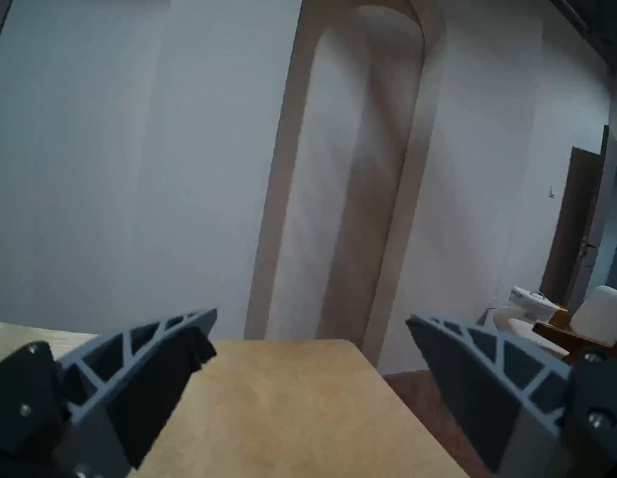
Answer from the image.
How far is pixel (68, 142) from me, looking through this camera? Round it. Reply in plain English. Pixel (68, 142) is at a depth of 109 cm.
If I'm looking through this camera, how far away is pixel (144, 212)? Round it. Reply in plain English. Pixel (144, 212) is at a depth of 111 cm.
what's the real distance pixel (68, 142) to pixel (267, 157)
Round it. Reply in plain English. A straight line from pixel (68, 142) to pixel (267, 157) would be 83 cm long.
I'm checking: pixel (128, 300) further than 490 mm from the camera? yes
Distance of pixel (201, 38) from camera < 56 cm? no
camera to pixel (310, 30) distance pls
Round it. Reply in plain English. Pixel (310, 30) lies at roughly 133 cm from the camera.
